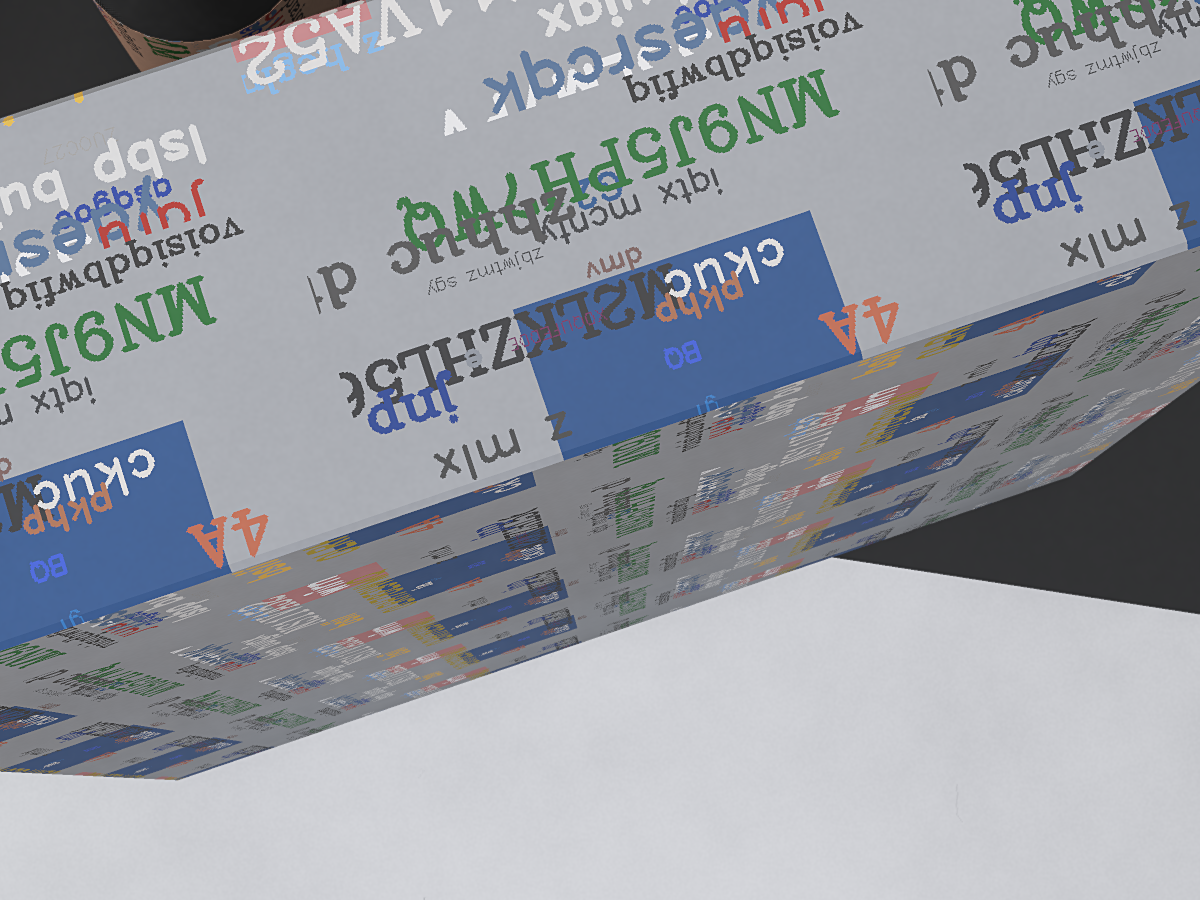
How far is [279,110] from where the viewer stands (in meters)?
0.253

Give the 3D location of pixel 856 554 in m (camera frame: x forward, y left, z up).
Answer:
(0.516, -0.057, -0.023)

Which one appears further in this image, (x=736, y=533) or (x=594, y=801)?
(x=594, y=801)

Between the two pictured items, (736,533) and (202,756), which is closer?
(736,533)

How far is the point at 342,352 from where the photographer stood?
249 millimetres

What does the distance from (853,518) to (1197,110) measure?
192mm

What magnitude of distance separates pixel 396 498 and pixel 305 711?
0.208 metres

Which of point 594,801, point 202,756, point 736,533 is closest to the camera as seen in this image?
point 736,533

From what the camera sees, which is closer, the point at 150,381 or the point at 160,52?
the point at 150,381

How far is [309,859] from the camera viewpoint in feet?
1.666

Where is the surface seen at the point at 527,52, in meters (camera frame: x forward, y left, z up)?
(0.253, 0.008, 0.044)

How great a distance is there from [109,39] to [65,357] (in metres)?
0.305

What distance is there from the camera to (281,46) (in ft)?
0.833

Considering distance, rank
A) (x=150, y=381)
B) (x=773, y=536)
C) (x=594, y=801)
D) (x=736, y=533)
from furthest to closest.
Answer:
1. (x=594, y=801)
2. (x=773, y=536)
3. (x=736, y=533)
4. (x=150, y=381)

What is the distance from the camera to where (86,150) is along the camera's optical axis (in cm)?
25.2

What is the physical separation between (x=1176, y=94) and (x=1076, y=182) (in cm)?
1.5

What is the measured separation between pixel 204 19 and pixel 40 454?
228 mm

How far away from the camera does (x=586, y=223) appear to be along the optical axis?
0.822 ft

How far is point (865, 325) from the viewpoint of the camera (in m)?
0.248

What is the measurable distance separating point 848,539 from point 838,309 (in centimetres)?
23.6

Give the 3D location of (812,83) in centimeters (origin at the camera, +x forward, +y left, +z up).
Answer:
(25.3, -2.3, 4.0)

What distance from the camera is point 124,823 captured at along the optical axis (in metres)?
0.510

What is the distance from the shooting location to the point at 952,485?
0.438 metres
